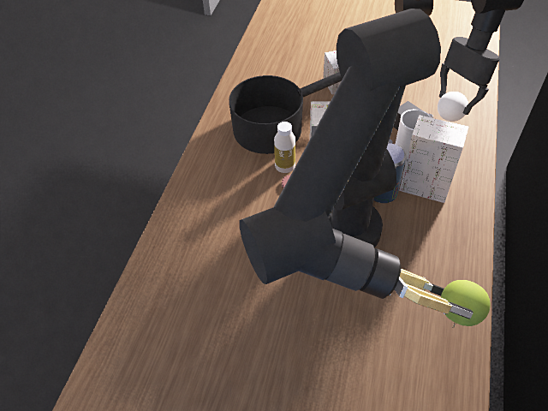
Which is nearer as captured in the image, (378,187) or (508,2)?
(378,187)

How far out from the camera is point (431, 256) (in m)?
1.114

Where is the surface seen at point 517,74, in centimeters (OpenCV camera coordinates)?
(108.3, -58.1, 249.6)

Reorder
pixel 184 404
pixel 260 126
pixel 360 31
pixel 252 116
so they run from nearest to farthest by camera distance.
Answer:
pixel 360 31 → pixel 184 404 → pixel 260 126 → pixel 252 116

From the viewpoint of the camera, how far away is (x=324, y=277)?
0.795 meters

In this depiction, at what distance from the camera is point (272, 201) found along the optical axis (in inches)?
47.75

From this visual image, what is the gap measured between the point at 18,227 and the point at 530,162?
5.822ft

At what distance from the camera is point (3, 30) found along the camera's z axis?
2814mm

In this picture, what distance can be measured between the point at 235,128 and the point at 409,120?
15.38 inches

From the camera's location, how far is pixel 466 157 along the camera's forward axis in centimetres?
128.0

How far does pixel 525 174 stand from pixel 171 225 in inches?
48.78

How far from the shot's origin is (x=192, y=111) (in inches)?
94.32

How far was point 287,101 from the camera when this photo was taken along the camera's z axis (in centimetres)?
136.9

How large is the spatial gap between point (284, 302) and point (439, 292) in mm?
306

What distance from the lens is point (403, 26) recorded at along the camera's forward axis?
74.1 centimetres

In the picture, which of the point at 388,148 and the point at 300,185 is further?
the point at 388,148

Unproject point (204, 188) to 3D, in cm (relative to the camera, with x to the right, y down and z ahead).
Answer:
(-15.4, -3.7, 124.1)
